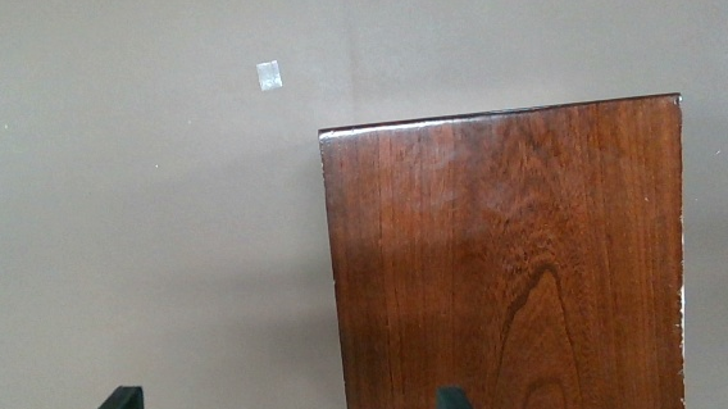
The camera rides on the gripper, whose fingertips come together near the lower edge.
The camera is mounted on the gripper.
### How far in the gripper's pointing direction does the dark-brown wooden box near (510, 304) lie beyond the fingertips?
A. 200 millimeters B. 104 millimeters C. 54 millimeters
A.

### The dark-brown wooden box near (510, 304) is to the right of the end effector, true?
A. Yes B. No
A.

